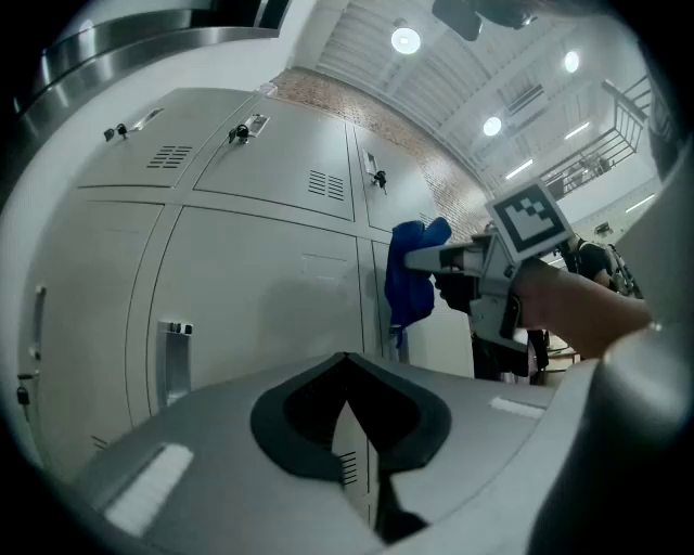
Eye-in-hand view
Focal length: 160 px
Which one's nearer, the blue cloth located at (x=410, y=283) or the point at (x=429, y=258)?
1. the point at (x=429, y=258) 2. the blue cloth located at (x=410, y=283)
1.
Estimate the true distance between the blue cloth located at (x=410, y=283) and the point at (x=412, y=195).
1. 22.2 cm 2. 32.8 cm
2.
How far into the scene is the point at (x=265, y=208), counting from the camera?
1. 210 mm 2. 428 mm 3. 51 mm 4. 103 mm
1.
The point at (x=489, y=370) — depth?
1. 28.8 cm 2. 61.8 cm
2.
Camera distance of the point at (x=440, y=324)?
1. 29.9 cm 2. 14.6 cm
1.
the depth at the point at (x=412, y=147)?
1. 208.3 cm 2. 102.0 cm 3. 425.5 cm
1.
